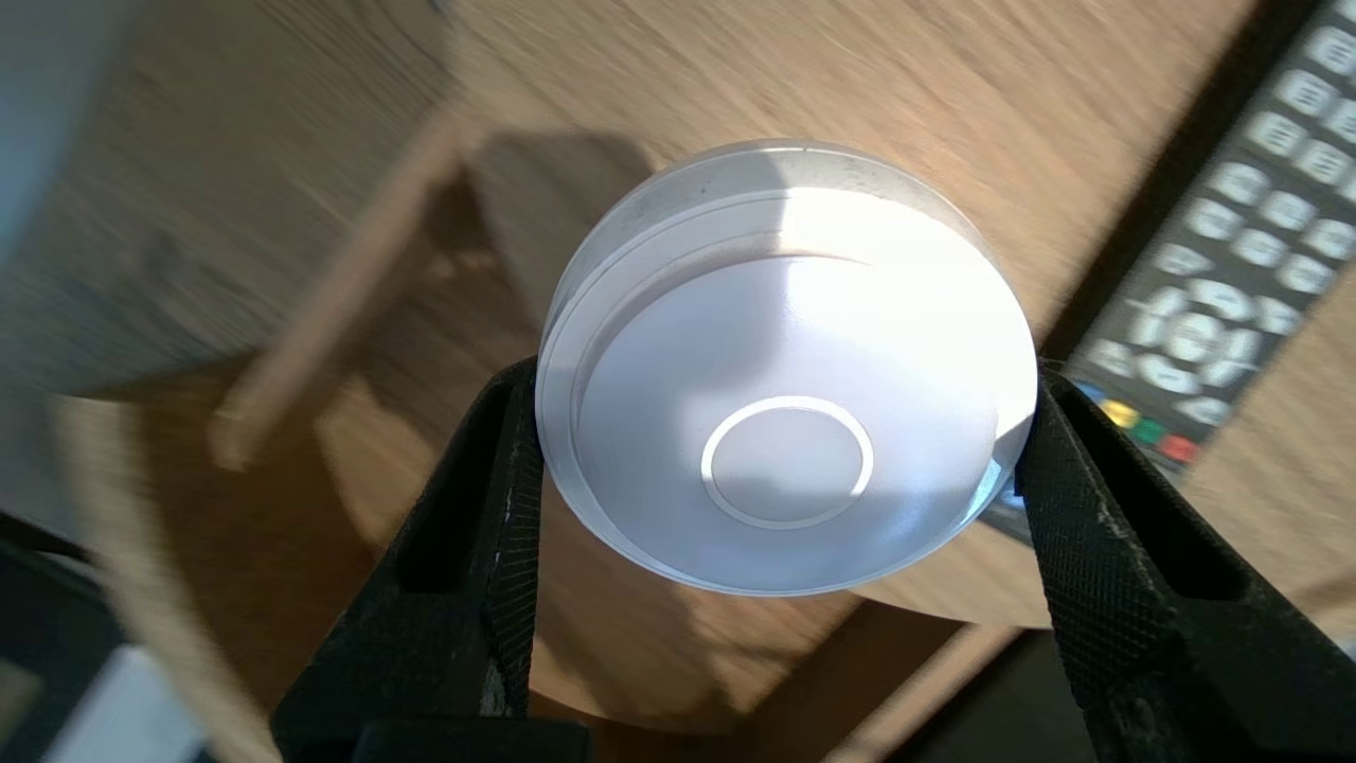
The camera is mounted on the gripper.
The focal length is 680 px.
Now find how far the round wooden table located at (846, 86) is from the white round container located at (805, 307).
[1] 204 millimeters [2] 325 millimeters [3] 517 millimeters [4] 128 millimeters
4
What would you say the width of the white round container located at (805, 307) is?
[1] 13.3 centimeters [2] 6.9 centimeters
2
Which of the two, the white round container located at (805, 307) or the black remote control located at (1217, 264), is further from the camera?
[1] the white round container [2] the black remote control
2
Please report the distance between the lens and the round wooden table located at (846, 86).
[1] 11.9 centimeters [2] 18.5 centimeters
2
